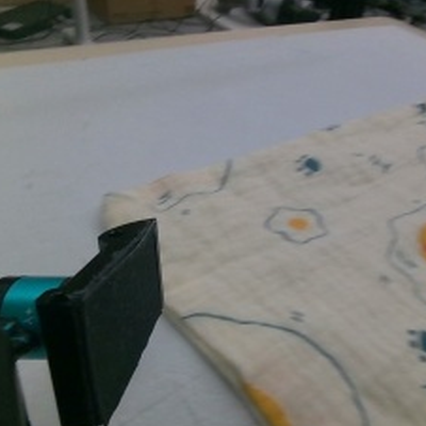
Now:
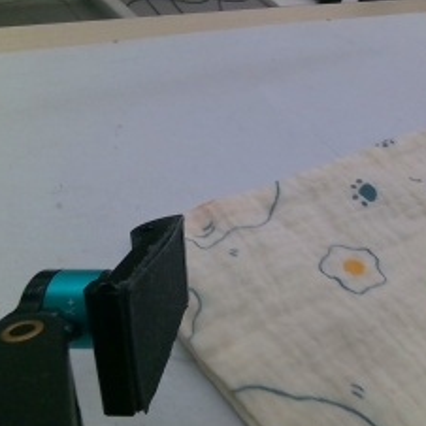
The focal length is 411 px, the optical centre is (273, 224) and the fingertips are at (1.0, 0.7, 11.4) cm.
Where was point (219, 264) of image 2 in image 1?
[172, 221]
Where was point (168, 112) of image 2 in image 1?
[130, 111]
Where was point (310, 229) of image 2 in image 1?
[257, 195]
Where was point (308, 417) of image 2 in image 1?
[251, 336]
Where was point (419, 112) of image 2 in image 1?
[363, 103]
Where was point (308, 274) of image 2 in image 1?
[255, 229]
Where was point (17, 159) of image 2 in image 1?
out of view
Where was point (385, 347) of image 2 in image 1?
[325, 283]
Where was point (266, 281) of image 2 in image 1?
[216, 235]
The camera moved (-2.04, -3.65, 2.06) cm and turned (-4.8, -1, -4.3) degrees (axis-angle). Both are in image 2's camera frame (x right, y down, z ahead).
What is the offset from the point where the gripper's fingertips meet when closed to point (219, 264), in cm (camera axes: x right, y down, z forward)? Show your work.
In image 1: (172, 221)
Lens distortion: small
Without the rotation = (172, 221) rotated by (4.8, 1, 4.3) degrees = (181, 179)
Parallax in y = 179 - 264 = -85 px
Pixels from centre = 179 - 224 = -45 px
Depth = (focal length * move down - pixels from centre * move ahead) / parallax = (411 * (-3.65) - (-45) * 2.06) / (-85) = (-1500.15 - (-92.7)) / (-85) = -1407.45 / (-85) = 16.6 cm
Right of the camera = (x - centre x) * depth / focal length = (219 - 273) * 16.6 / 411 = -2.2 cm
Down from the camera = (y - centre y) * depth / focal length = (264 - 224) * 16.6 / 411 = 1.6 cm
From the fingertips = (right, down, depth) - fingertips = (-2.2, 1.6, 16.6) - (1.0, 0.7, 11.4) = (-3.2, 0.9, 5.2) cm
Between the fingers? no
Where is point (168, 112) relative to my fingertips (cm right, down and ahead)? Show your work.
In image 1: (130, 111)
Lens distortion: small
Without the rotation = (130, 111) rotated by (4.8, 1, 4.3) degrees = (144, 63)
Parallax in y = 63 - 112 = -49 px
Pixels from centre = 63 - 224 = -161 px
Depth = (focal length * move down - pixels from centre * move ahead) / parallax = (411 * (-3.65) - (-161) * 2.06) / (-49) = (-1500.15 - (-331.66)) / (-49) = -1168.49 / (-49) = 23.8 cm
Right of the camera = (x - centre x) * depth / focal length = (168 - 273) * 23.8 / 411 = -6.1 cm
Down from the camera = (y - centre y) * depth / focal length = (112 - 224) * 23.8 / 411 = -6.5 cm
From the fingertips = (right, down, depth) - fingertips = (-6.1, -6.5, 23.8) - (1.0, 0.7, 11.4) = (-7.1, -7.2, 12.4) cm
Between the fingers? no
